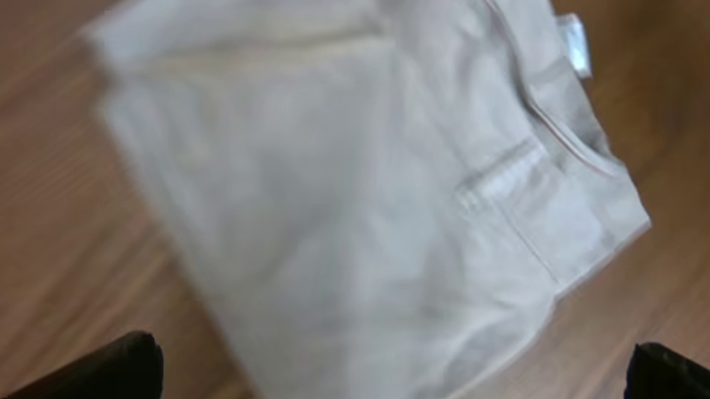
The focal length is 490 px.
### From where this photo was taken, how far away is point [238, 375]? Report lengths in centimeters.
Estimated at 31.1cm.

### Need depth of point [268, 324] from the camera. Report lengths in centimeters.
31.1cm, roughly.

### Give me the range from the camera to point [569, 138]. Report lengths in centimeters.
It's 32.6cm away.

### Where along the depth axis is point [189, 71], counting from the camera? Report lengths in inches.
It's about 11.8in away.

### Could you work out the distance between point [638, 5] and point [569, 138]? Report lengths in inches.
Approximately 4.3in.

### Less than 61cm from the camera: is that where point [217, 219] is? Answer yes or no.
yes

